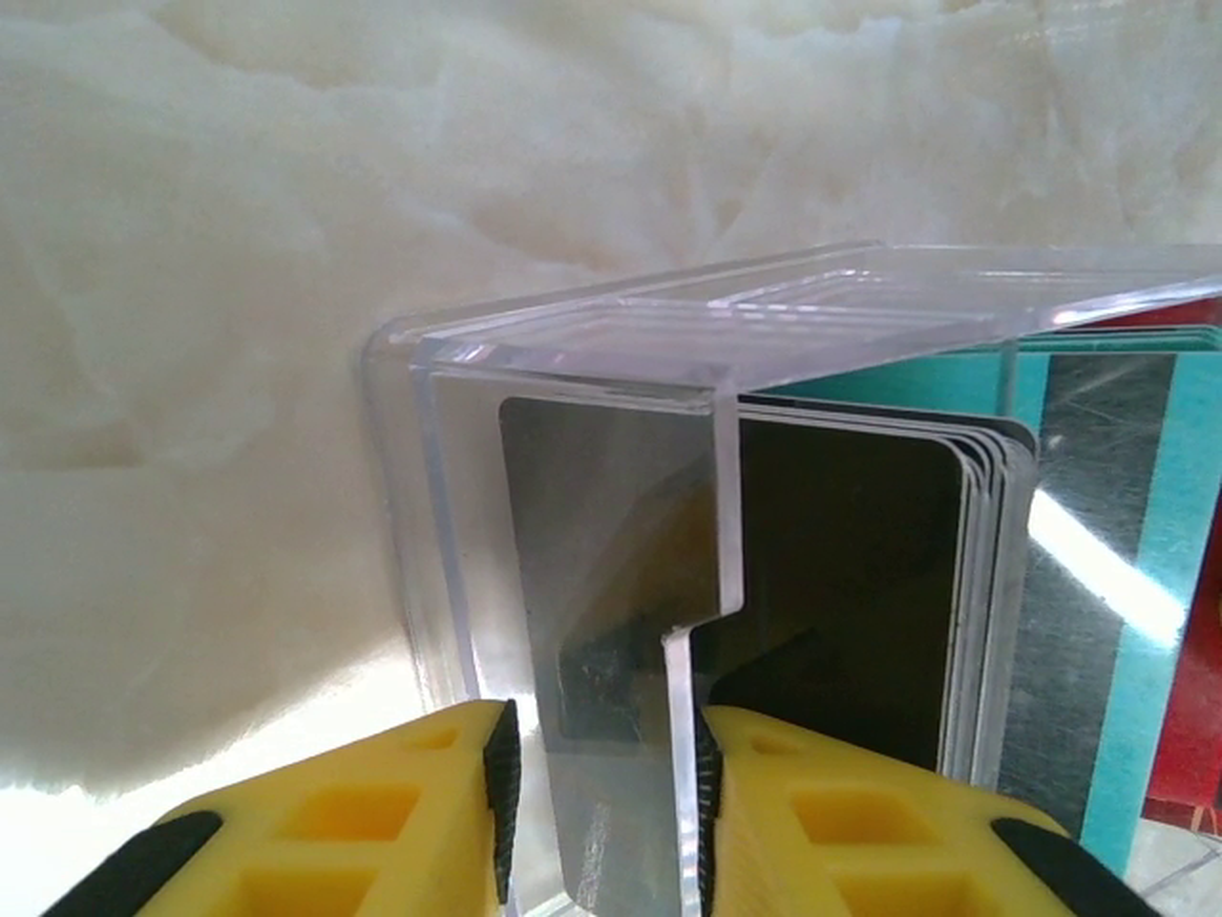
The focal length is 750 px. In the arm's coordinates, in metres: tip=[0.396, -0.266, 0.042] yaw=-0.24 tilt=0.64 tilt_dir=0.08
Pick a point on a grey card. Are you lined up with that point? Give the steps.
Grey card: pixel (592, 553)
Going straight down, the gripper lands at: (604, 739)
Offset right in the picture ≈ -0.004 m
Offset up in the picture ≈ 0.027 m
Picture right, in the arm's axes = (cos(yaw), sin(yaw)) = (cos(-0.24), sin(-0.24)) = (0.971, -0.238)
Picture up, in the arm's axes = (-sin(yaw), cos(yaw)) = (0.238, 0.971)
Move = offset right × picture right + offset up × picture up = -0.004 × (0.971, -0.238) + 0.027 × (0.238, 0.971) = (0.003, 0.027) m
New position = tip + move = (0.396, -0.266) + (0.003, 0.027) = (0.399, -0.239) m
Length of the move = √(0.003² + 0.027²) = 0.027 m
Lined up (within 0.02 m)? 0.027 ≥ 0.02, so no
